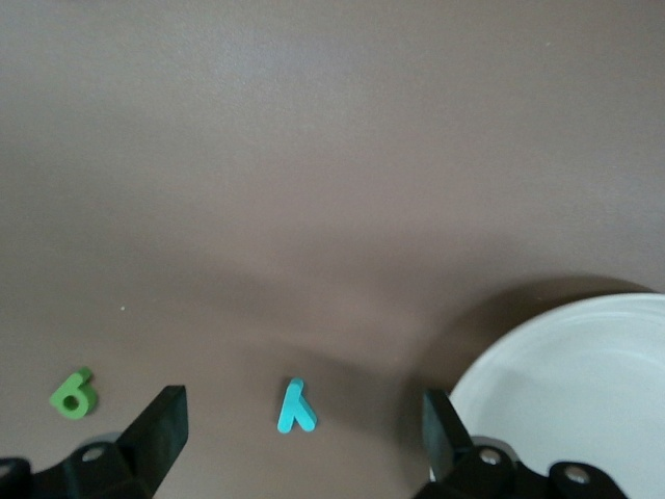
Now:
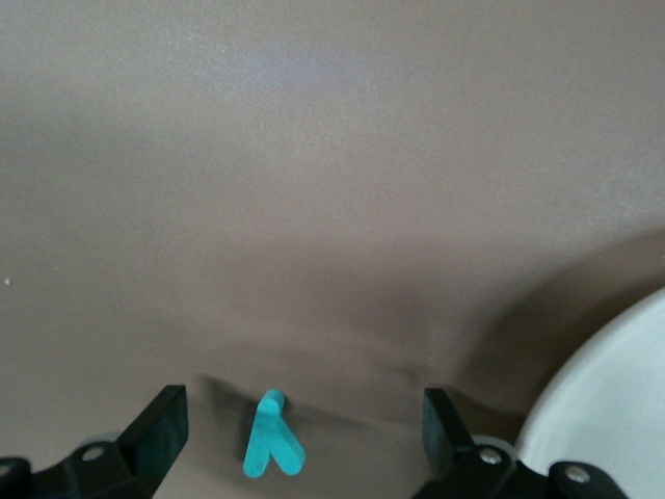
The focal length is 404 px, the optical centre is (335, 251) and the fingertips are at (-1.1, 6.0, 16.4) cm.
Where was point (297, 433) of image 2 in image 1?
[311, 404]
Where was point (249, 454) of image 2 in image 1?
[281, 418]
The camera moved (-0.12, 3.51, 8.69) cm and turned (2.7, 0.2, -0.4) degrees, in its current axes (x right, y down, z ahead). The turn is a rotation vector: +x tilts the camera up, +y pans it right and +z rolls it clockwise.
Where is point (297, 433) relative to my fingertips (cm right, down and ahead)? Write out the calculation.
Same point in image 1: (311, 404)
Lens distortion: small
With the camera's turn undone = (311, 404) rotated by (-2.7, -0.2, 0.4) degrees = (308, 426)
Disparity in x = 308 − 297 = 11 px
Pixels from centre = 308 − 335 = -27 px
Depth = (focal length × move right − pixels from centre × move ahead) ÷ disparity = (404 × (-0.12) − (-27) × 8.69) ÷ 11 = (-48.48 − (-234.63)) ÷ 11 = 186.15 ÷ 11 = 16.9 cm
Right of the camera = (x − centre x) × depth ÷ focal length = (297 − 335) × 16.9 ÷ 404 = -1.6 cm
Down from the camera = (y − centre y) × depth ÷ focal length = (433 − 251) × 16.9 ÷ 404 = 7.6 cm
From the fingertips = (right, down, depth) − fingertips = (-1.6, 7.6, 16.9) − (-1.1, 6.0, 16.4) = (-0.5, 1.6, 0.5) cm
Would the fingertips close on that exact spot? maybe
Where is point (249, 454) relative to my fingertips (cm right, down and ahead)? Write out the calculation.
Same point in image 1: (281, 418)
Lens distortion: small
With the camera's turn undone = (281, 418) rotated by (-2.7, -0.2, 0.4) degrees = (277, 440)
Disparity in x = 277 − 249 = 28 px
Pixels from centre = 277 − 335 = -58 px
Depth = (focal length × move right − pixels from centre × move ahead) ÷ disparity = (404 × (-0.12) − (-58) × 8.69) ÷ 28 = (-48.48 − (-504.02)) ÷ 28 = 455.54 ÷ 28 = 16.3 cm
Right of the camera = (x − centre x) × depth ÷ focal length = (249 − 335) × 16.3 ÷ 404 = -3.5 cm
Down from the camera = (y − centre y) × depth ÷ focal length = (454 − 251) × 16.3 ÷ 404 = 8.2 cm
From the fingertips = (right, down, depth) − fingertips = (-3.5, 8.2, 16.3) − (-1.1, 6.0, 16.4) = (-2.4, 2.2, -0.1) cm
Would the fingertips close on that exact spot? no
